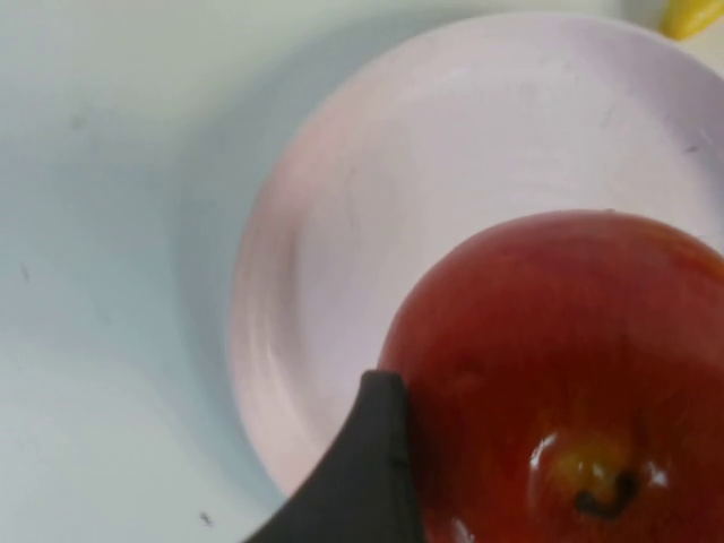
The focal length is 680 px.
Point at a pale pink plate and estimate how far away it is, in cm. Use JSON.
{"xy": [493, 119], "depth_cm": 21.9}
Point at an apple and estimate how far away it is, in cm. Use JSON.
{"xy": [557, 351], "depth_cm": 9.4}
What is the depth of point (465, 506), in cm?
9.5
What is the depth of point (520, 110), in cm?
21.8
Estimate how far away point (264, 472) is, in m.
0.24
